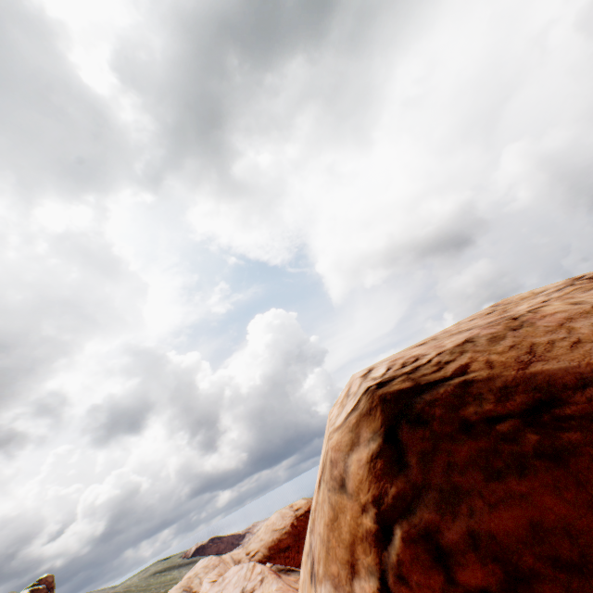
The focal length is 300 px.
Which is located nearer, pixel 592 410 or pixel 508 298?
pixel 592 410

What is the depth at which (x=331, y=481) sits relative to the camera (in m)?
3.50

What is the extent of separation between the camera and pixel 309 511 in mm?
27219

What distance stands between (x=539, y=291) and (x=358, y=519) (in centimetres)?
880

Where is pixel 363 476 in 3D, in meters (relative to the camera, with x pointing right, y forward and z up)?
(0.70, 3.10, -1.88)

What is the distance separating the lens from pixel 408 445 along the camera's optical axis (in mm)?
2971

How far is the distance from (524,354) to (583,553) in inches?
79.0

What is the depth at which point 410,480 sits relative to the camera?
2.78 meters

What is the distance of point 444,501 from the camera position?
101 inches

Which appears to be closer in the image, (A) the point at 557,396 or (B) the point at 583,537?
(B) the point at 583,537

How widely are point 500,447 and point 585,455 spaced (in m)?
0.56

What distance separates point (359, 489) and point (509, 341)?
2861 mm

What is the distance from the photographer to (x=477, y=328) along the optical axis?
5297mm

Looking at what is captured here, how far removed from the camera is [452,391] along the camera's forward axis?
3188 millimetres

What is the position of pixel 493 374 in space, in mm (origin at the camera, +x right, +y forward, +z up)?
(2150, 3238, -855)

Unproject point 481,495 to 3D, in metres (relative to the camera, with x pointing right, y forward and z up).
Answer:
(1.55, 2.49, -1.67)

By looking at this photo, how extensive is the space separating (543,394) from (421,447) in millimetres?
1289

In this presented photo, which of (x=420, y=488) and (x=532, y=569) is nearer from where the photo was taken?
(x=532, y=569)

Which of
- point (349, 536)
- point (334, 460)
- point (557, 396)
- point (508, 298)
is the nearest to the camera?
point (557, 396)

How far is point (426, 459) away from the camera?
9.27ft

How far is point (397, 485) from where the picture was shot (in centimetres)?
281

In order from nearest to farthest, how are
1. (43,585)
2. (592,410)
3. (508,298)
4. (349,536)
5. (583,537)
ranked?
(583,537) < (592,410) < (349,536) < (508,298) < (43,585)

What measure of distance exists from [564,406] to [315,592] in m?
3.57
